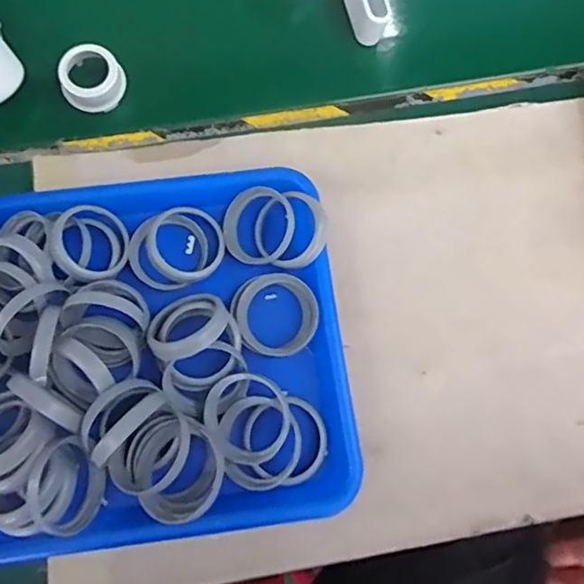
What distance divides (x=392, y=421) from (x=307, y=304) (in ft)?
0.353

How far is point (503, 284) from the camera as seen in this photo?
470mm

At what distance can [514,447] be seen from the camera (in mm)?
448

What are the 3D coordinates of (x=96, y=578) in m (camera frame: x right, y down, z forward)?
(-0.134, 0.193, 0.416)

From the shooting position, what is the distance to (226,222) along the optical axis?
1.466ft

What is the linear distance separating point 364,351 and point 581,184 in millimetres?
239

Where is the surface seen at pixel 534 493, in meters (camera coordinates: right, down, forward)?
(0.172, 0.140, 0.441)

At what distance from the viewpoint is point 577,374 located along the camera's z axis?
0.463 m

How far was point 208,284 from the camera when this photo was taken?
1.438ft

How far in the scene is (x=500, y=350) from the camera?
46.3 centimetres

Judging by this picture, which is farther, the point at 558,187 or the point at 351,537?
the point at 558,187

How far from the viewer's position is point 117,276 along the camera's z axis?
428mm

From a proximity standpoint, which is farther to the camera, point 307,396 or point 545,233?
point 545,233

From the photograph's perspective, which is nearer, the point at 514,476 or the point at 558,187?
the point at 514,476

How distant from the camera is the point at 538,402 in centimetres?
45.8

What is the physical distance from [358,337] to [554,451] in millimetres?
162

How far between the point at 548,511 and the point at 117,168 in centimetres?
41.3

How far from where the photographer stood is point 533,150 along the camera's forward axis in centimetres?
49.1

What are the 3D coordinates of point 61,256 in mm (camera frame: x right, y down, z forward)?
(-169, -27, 411)

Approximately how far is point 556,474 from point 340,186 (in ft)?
0.871

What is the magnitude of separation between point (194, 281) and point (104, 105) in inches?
6.97
